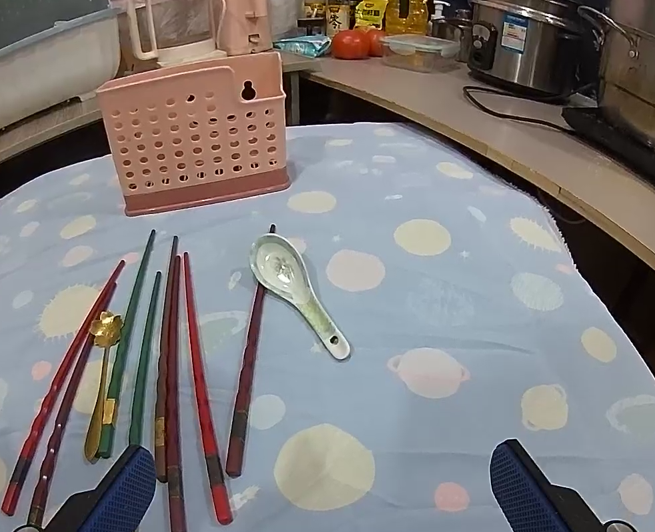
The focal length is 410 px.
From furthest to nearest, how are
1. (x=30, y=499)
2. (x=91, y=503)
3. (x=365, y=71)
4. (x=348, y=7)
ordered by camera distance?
(x=348, y=7)
(x=365, y=71)
(x=30, y=499)
(x=91, y=503)

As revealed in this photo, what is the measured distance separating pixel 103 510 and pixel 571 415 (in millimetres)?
265

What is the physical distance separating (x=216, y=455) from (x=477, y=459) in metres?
0.15

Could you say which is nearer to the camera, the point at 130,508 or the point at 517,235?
the point at 130,508

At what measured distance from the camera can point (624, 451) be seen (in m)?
0.20

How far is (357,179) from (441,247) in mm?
150

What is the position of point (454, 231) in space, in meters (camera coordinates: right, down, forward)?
(0.121, -0.035, 0.384)

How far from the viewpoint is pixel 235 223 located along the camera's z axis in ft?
1.30

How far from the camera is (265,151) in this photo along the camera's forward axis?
1.392ft

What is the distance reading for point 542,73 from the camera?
2.323ft

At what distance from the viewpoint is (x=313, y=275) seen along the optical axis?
1.087 feet

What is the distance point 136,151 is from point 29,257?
0.547ft

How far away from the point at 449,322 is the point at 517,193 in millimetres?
264

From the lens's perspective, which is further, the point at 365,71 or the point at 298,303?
the point at 365,71

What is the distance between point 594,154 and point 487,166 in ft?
0.65

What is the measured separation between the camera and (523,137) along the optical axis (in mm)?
545

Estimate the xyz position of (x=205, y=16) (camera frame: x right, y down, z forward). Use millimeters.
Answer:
(-278, -602, 820)

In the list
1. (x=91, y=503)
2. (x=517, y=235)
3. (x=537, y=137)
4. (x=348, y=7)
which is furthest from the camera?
(x=348, y=7)

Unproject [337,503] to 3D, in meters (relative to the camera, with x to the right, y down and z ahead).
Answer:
(0.005, 0.119, 0.185)

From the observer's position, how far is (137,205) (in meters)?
0.42

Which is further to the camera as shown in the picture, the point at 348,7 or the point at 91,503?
the point at 348,7

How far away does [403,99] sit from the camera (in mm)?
646

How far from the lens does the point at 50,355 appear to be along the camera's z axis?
0.862ft
